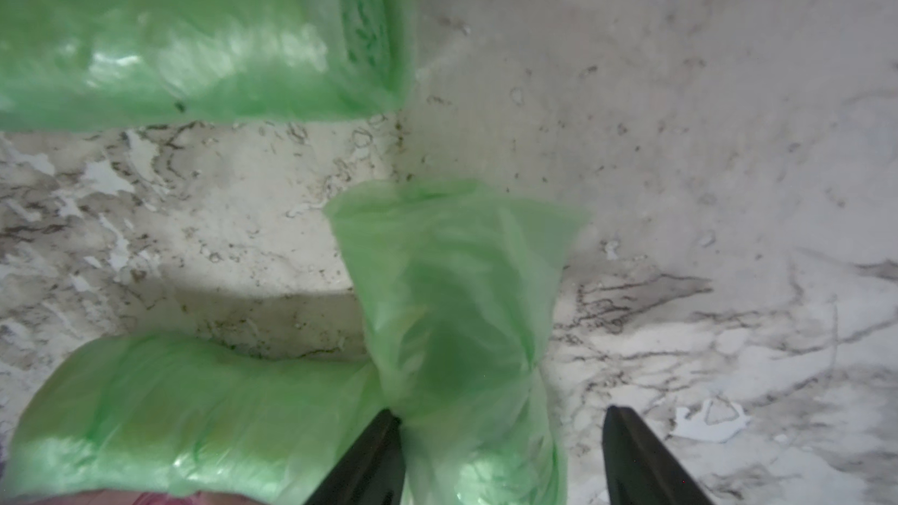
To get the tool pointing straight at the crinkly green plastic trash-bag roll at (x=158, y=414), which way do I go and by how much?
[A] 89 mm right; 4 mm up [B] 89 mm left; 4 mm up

B

